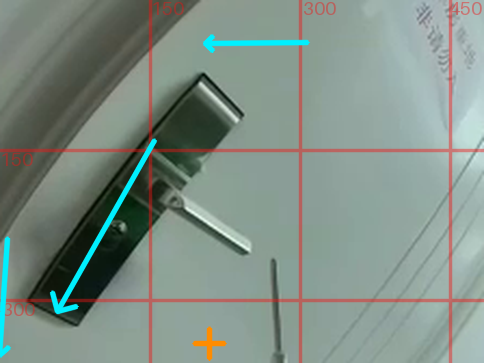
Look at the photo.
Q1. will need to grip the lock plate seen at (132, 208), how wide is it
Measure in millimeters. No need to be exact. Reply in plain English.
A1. Width-wise, the lock plate seen at (132, 208) comes in at 67 mm.

